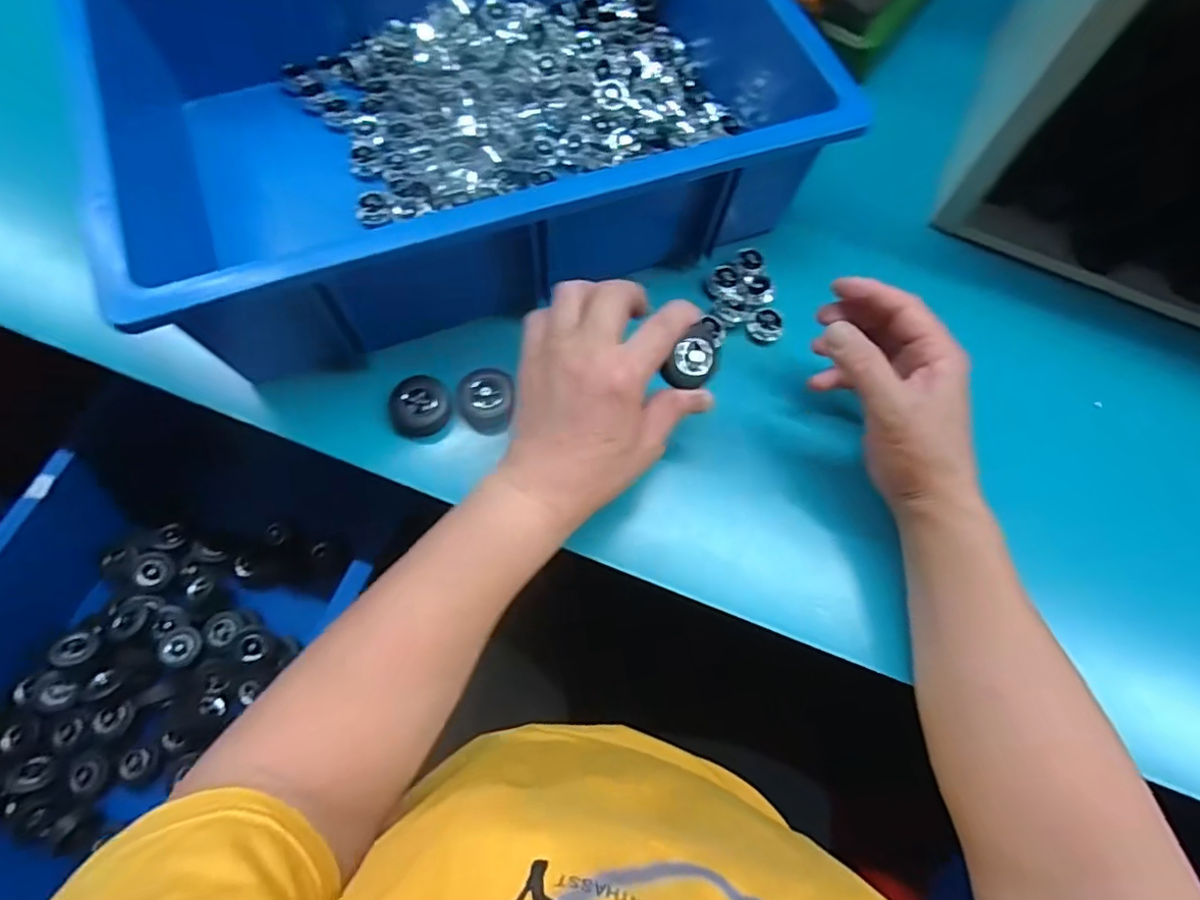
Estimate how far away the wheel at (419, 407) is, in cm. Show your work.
Edge pixels: (387, 406), (452, 406)
Real span ~ 4.2 cm
Span in pixels = 452 - 387 = 65 px
Focal length ~ 600 px
Depth = focal length * real span / span in pixels = 600 * 4.2 / 65 = 38.8 cm
